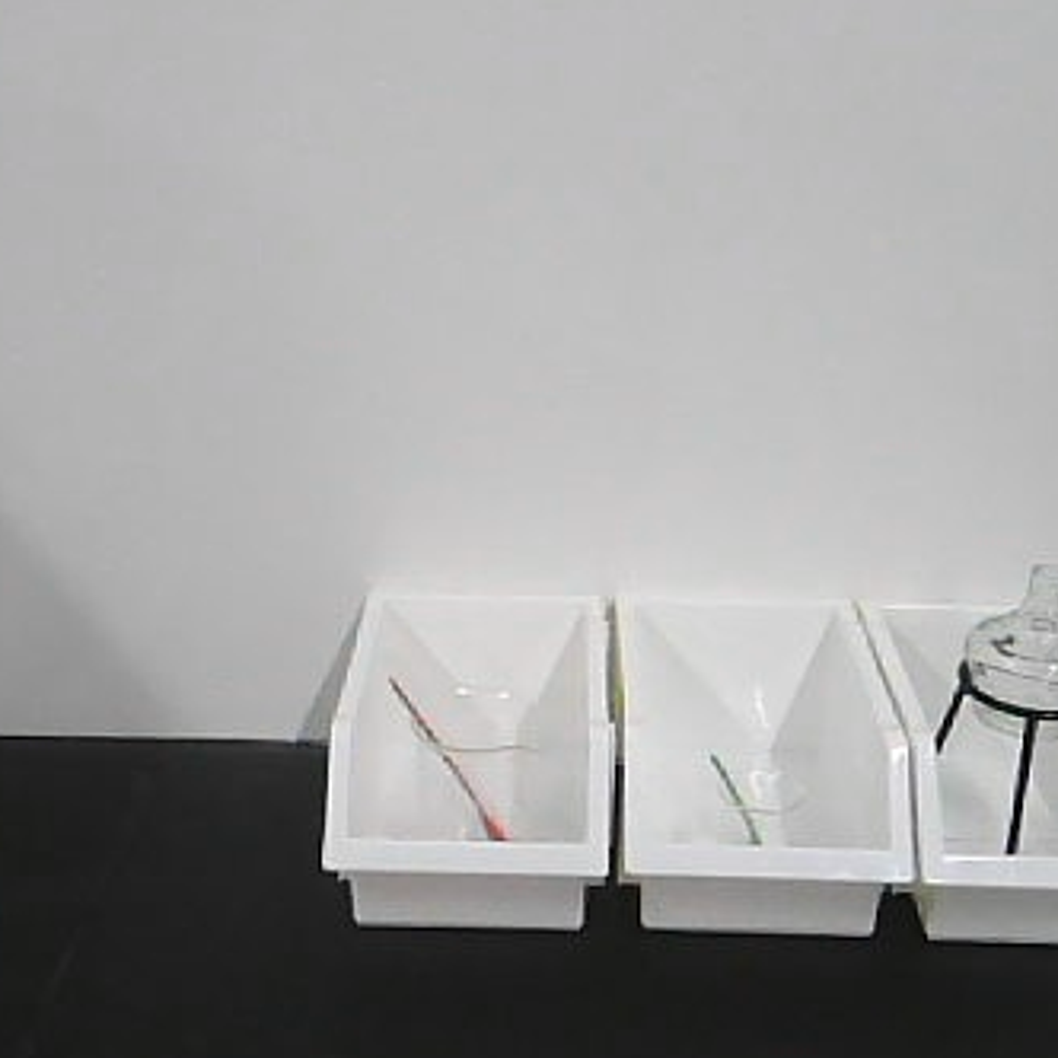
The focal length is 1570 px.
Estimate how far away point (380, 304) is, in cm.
95.2
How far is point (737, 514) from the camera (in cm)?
99.7
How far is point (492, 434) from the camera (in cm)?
98.4
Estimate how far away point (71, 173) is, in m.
0.931
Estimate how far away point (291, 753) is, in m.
1.054
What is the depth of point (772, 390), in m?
0.962
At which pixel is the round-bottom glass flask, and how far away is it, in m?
(1027, 667), 0.920 m
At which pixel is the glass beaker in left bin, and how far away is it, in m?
(473, 734), 1.043 m
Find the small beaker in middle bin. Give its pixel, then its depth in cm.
(747, 817), 96.7 cm
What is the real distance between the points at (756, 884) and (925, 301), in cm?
36.8
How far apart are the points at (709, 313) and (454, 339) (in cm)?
15.6
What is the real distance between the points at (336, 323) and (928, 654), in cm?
43.2
